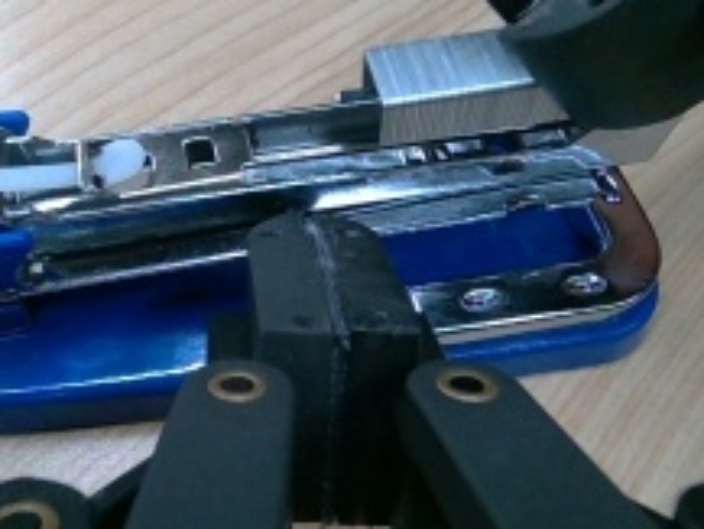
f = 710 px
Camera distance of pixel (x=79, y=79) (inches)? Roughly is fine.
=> Looks like 6 in.
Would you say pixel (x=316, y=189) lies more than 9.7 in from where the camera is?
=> No
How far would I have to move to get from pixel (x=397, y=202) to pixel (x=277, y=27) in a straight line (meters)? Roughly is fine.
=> About 0.08 m apart.
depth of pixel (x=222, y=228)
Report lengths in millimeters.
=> It's 103 mm away.
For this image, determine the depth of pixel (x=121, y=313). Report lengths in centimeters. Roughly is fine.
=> About 11 cm from the camera.
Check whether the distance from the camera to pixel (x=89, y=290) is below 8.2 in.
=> Yes
